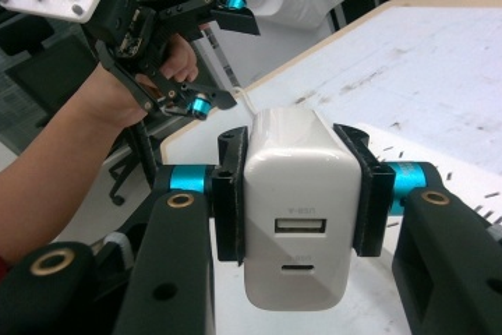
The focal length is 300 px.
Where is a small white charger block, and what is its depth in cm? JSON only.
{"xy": [301, 170], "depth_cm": 8.2}
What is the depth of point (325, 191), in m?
0.083
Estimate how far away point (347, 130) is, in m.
0.115
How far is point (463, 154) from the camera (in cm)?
25.1
